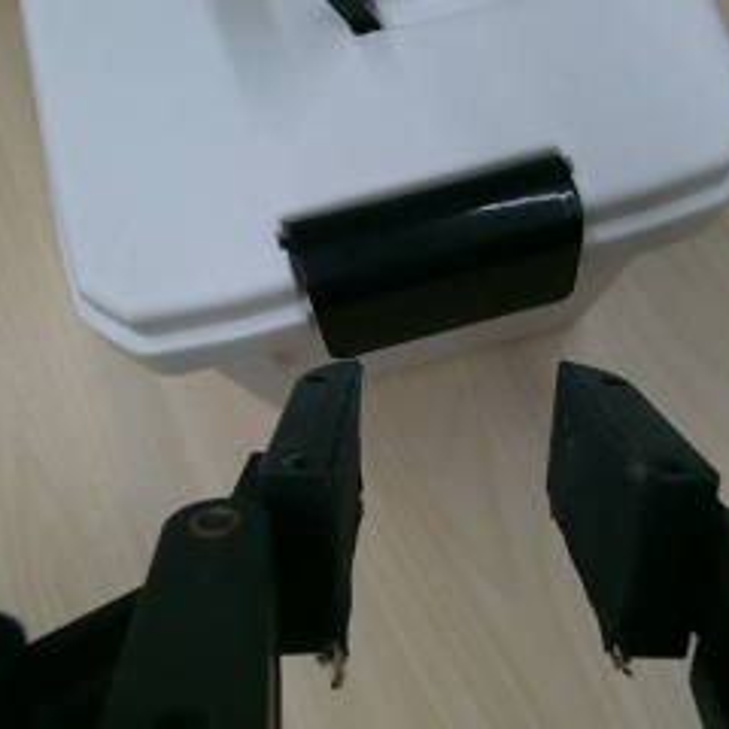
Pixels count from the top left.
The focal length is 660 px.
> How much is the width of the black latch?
3.7 centimetres.
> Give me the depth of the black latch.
15.5 centimetres.
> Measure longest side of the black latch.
6.6 centimetres.
